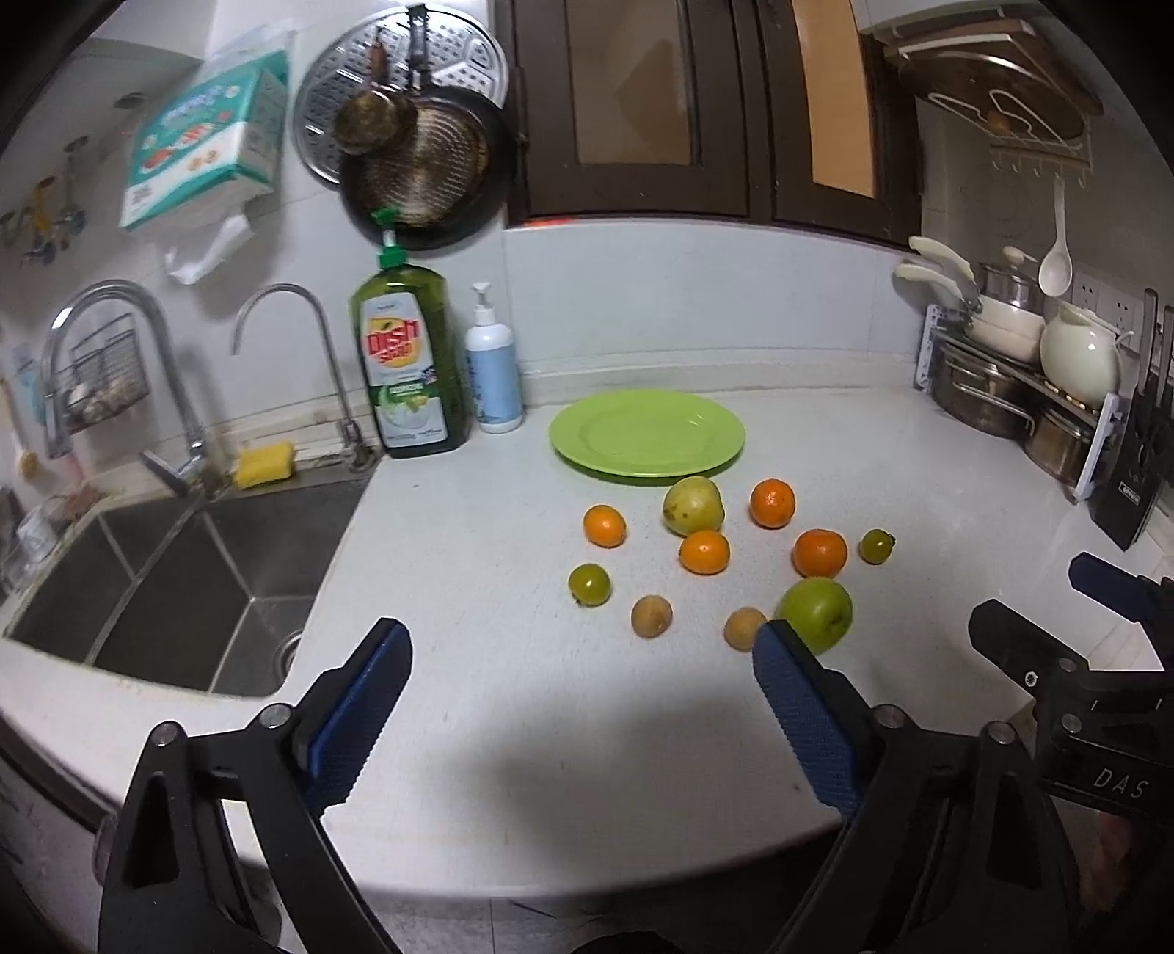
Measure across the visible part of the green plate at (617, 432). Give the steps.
Physical size ~ 22.1 cm
Opposite edges: (549, 434), (744, 434)
Size in the image = 744 - 549 = 195 px
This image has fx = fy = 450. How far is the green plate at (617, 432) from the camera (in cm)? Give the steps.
Depth = focal length * physical size / size in the image = 450 * 22.1 / 195 = 51.0 cm
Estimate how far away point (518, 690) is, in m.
0.257
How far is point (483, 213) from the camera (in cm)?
46.7
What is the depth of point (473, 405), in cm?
58.6
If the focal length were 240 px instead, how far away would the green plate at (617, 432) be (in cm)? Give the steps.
Depth = focal length * physical size / size in the image = 240 * 22.1 / 195 = 27.2 cm
